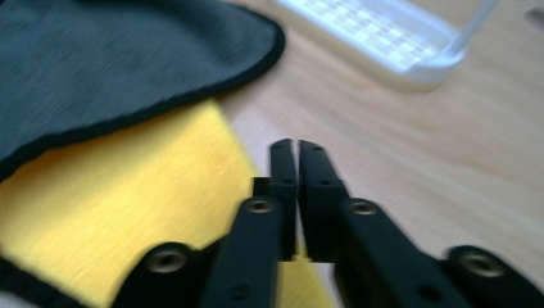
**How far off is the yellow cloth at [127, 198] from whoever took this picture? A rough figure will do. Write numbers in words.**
One hundred thirty-six millimetres.

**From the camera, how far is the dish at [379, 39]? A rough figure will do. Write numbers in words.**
Two hundred sixteen millimetres.

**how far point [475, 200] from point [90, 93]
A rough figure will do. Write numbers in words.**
Two hundred twenty-seven millimetres.

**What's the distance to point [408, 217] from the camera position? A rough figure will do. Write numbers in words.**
One hundred forty-eight millimetres.

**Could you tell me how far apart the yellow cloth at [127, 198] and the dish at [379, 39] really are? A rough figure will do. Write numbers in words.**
Two hundred six millimetres.

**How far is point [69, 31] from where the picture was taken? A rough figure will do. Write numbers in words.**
One hundred eighty-one millimetres.

